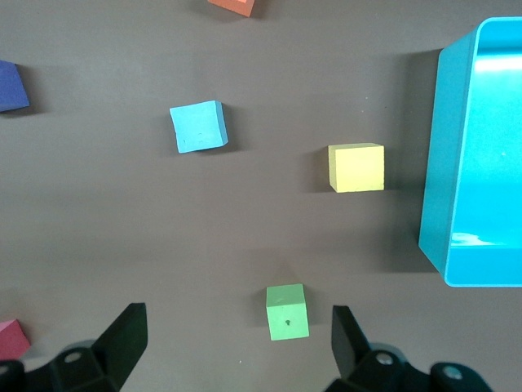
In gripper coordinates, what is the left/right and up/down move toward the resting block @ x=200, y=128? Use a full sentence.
The alignment correction needed for the resting block @ x=200, y=128 in gripper coordinates is 70 millimeters left and 120 millimeters up.
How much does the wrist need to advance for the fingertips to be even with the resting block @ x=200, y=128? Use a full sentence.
The remaining forward travel before the fingers are even with the resting block @ x=200, y=128 is 274 millimeters.
